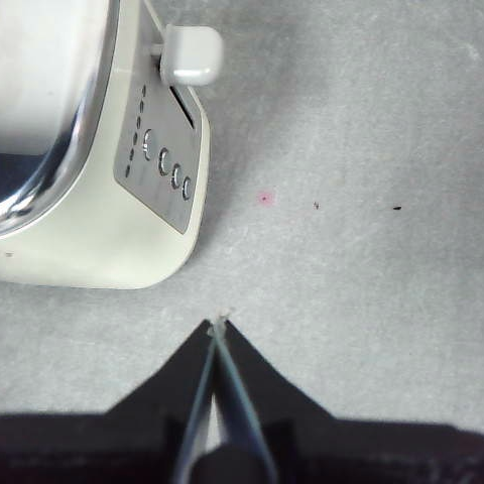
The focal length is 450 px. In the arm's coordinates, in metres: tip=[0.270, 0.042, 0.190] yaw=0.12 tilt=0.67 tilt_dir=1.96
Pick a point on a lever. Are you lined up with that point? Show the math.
Lever: at (188, 55)
Spot straight below the gripper: (277, 351)
Gap right in the picture ~ -0.027 m
Gap up in the picture ~ 0.127 m
Picture right, in the arm's axes = (cos(yaw), sin(yaw)) = (cos(0.12), sin(0.12)) = (0.993, 0.120)
Picture up, in the arm's axes = (-sin(yaw), cos(yaw)) = (-0.120, 0.993)
Move = gap right * picture right + gap up * picture up = -0.027 * (0.993, 0.120) + 0.127 * (-0.120, 0.993) = (-0.042, 0.123) m
New position = tip + move = (0.270, 0.042) + (-0.042, 0.123) = (0.228, 0.165) m
Distance to move = sqrt((-0.042)**2 + 0.123**2) = 0.130 m
Lined up (within 0.02 m)? 0.130 >= 0.02, so no
